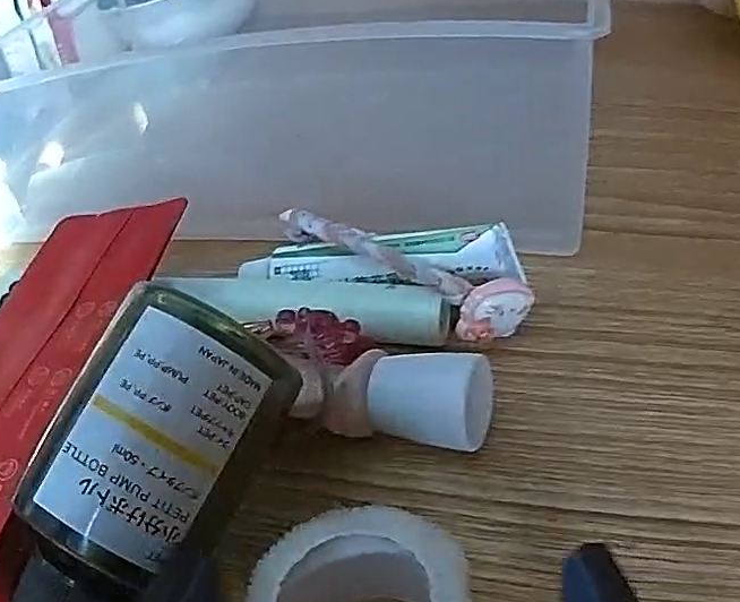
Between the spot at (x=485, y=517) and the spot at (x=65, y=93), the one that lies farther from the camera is the spot at (x=65, y=93).
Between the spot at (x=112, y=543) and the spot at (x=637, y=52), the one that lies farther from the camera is the spot at (x=637, y=52).
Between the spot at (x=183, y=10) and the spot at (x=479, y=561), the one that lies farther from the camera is the spot at (x=183, y=10).
